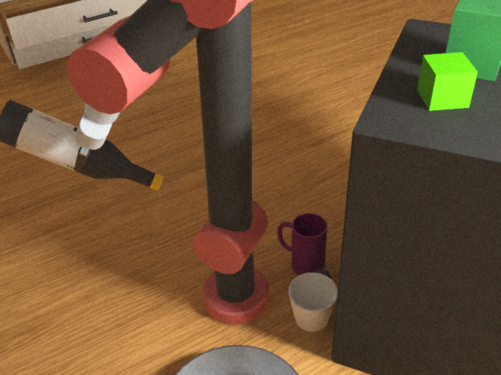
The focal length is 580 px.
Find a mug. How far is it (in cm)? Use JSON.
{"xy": [304, 246], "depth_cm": 110.9}
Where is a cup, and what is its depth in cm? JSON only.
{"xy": [314, 298], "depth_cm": 110.0}
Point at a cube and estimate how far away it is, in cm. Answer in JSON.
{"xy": [446, 80], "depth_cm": 70.6}
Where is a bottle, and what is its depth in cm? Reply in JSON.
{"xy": [65, 147], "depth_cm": 101.9}
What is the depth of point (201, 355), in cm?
98.5
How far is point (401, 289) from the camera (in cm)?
83.6
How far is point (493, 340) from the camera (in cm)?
82.6
